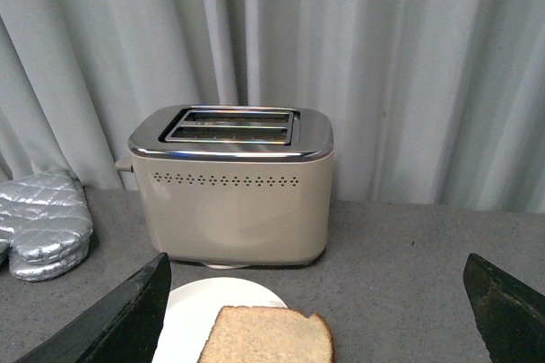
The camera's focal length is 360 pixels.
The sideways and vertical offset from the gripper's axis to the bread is 2.9 centimeters left and 26.0 centimeters down.
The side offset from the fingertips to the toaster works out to 6.0 centimeters left.
